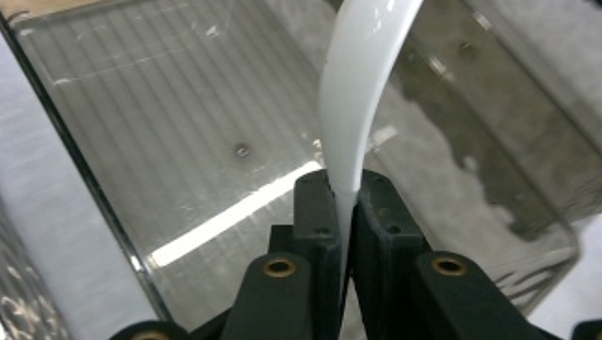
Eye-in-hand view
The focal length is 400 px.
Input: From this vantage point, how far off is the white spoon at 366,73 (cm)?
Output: Somewhere near 8.8cm.
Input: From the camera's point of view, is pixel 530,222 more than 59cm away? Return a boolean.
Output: false
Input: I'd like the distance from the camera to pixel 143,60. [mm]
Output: I'd estimate 231mm.
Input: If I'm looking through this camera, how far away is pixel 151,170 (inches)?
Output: Pixel 151,170 sits about 8.1in away.
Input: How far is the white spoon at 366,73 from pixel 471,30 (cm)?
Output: 19.6cm or so.
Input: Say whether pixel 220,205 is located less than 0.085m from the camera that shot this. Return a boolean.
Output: false
